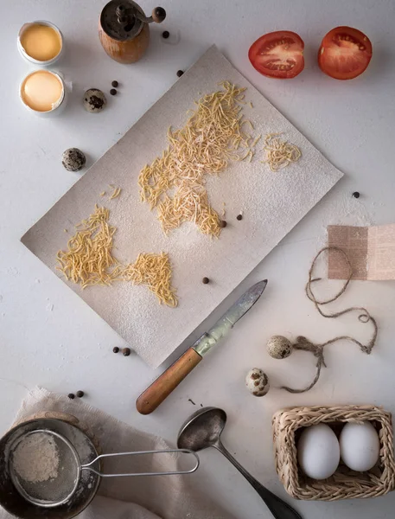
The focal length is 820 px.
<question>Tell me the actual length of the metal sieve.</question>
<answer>7.7 in.</answer>
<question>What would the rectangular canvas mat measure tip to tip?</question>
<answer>11.8 in.</answer>
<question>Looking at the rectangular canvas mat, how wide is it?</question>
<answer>8.1 in.</answer>
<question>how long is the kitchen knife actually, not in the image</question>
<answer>7.8 in.</answer>
